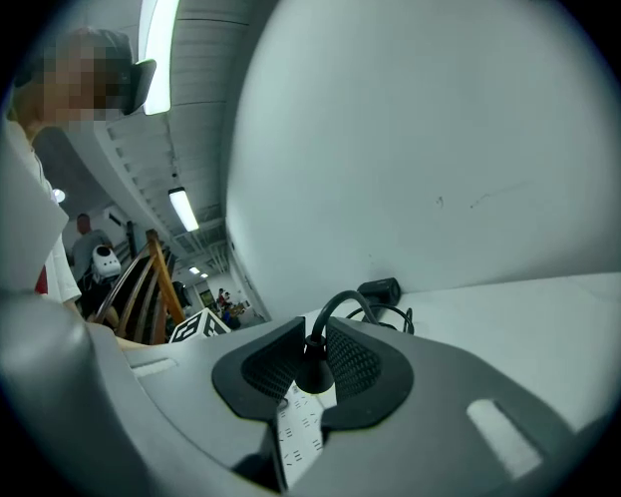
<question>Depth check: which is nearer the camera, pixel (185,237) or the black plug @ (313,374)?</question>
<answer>the black plug @ (313,374)</answer>
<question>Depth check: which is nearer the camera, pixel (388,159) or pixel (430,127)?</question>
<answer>pixel (430,127)</answer>
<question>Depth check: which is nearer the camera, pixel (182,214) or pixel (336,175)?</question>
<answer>pixel (336,175)</answer>
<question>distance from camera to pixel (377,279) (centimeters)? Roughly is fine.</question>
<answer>roughly 46 cm</answer>
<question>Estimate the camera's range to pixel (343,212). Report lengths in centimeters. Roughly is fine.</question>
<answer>roughly 47 cm</answer>
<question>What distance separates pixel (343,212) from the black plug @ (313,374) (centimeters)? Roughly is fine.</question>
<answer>roughly 44 cm</answer>
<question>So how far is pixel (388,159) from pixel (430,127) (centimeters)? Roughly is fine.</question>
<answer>roughly 12 cm</answer>
